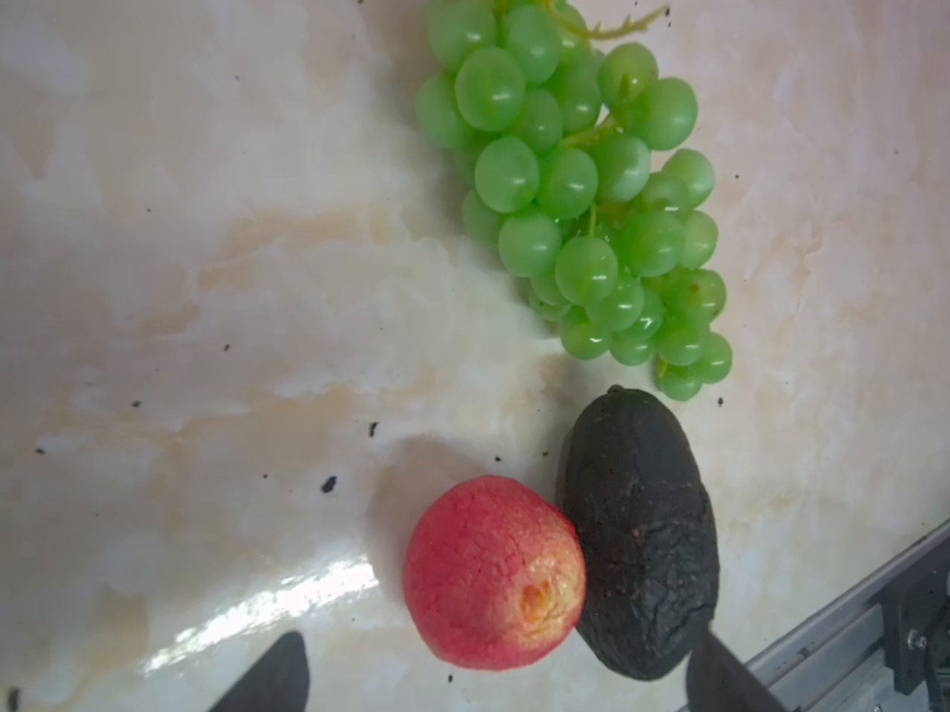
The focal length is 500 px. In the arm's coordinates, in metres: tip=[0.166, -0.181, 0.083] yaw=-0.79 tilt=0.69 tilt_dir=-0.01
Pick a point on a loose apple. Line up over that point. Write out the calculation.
Loose apple: pixel (494, 572)
Spot straight below the gripper: (366, 545)
Error right in the picture ≈ 0.021 m
Error up in the picture ≈ 0.002 m
Picture right, in the arm's axes = (cos(yaw), sin(yaw)) = (cos(-0.79), sin(-0.79)) = (0.704, -0.710)
Picture up, in the arm's axes = (-sin(yaw), cos(yaw)) = (0.710, 0.704)
Move = error right × picture right + error up × picture up = 0.021 × (0.704, -0.710) + 0.002 × (0.710, 0.704) = (0.016, -0.014) m
Goal = tip + move = (0.166, -0.181) + (0.016, -0.014) = (0.182, -0.195) m
Distance to move = √(0.016² + (-0.014)²) = 0.021 m
Already lined up (within 0.02 m)? 0.021 ≥ 0.02, so no
